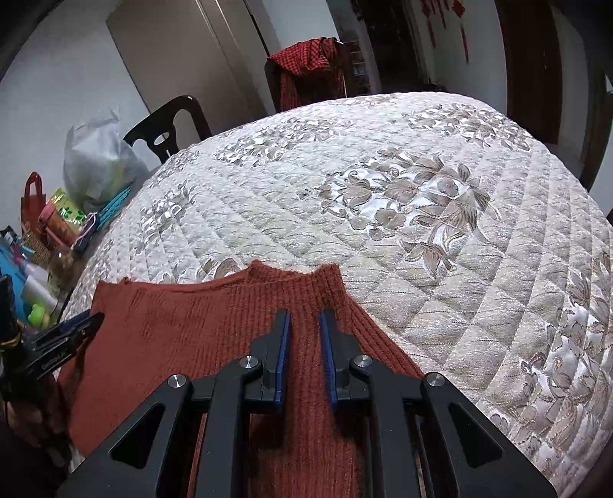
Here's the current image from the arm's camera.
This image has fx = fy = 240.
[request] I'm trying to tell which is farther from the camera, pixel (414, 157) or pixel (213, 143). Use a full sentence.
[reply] Depth comparison of pixel (414, 157) and pixel (213, 143): the farther is pixel (213, 143).
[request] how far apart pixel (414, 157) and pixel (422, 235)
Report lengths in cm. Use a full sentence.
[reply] The straight-line distance between pixel (414, 157) and pixel (422, 235) is 11.5 centimetres.
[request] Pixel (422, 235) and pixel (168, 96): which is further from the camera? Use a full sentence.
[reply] Comparing pixel (422, 235) with pixel (168, 96), the object at greater depth is pixel (168, 96).
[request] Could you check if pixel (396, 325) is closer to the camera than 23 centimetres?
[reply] yes
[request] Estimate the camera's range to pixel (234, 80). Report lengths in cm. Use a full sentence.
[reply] From the lens, pixel (234, 80) is about 80.5 centimetres away.
